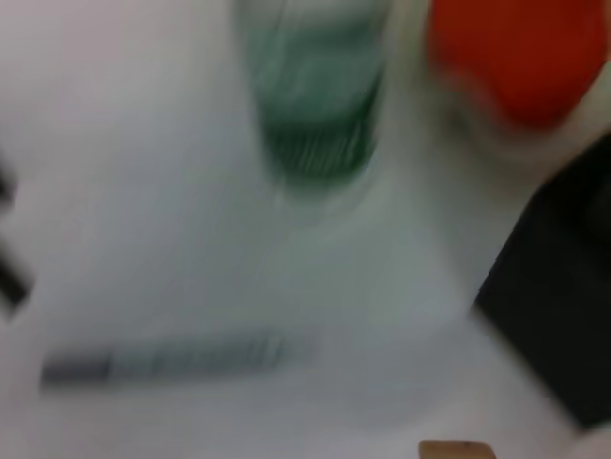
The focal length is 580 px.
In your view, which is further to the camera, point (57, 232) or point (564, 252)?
point (57, 232)

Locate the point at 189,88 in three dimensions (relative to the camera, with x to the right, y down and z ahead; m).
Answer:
(-0.068, -0.079, 0.323)

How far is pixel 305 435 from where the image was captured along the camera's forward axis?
254 mm

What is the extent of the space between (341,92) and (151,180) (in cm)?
12.5

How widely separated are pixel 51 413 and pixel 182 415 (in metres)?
0.061

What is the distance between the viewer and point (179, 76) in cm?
32.7

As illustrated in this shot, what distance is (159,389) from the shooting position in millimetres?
267

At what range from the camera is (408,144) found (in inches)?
11.84

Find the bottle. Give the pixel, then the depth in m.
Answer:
[315, 106], 0.238 m

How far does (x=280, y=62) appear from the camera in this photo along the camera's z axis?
22.1cm

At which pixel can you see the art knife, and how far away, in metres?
(173, 359), 0.271 metres

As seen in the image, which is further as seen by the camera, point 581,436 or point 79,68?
point 79,68

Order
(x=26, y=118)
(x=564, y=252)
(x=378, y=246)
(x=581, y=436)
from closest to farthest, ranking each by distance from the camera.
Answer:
1. (x=564, y=252)
2. (x=581, y=436)
3. (x=378, y=246)
4. (x=26, y=118)

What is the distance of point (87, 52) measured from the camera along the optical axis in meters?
0.337

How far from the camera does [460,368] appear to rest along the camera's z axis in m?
0.260

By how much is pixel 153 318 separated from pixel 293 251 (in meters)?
0.074

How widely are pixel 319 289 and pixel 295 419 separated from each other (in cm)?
6.0

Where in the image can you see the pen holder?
(563, 306)

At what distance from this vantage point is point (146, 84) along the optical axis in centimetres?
32.7

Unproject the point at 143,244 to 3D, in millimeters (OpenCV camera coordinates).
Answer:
(-85, 7, 293)
